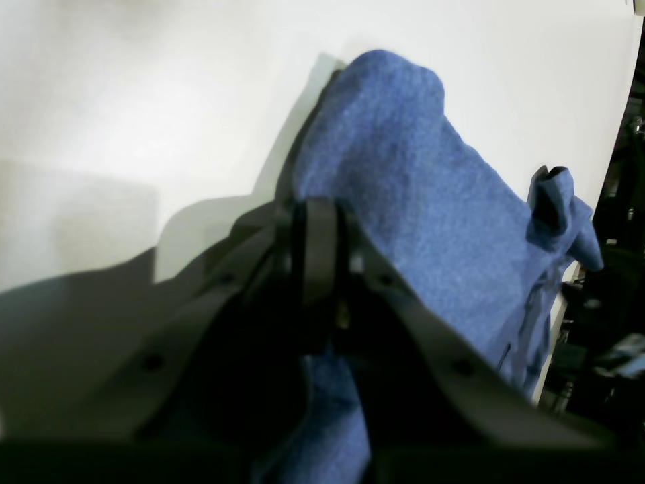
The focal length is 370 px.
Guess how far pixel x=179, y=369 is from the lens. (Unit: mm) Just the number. 62
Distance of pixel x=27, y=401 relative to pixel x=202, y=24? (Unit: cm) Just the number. 12
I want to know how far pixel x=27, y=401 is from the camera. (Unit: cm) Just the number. 10
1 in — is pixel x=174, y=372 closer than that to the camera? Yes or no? no
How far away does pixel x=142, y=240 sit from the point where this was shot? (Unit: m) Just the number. 0.11
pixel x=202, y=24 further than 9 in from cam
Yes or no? no
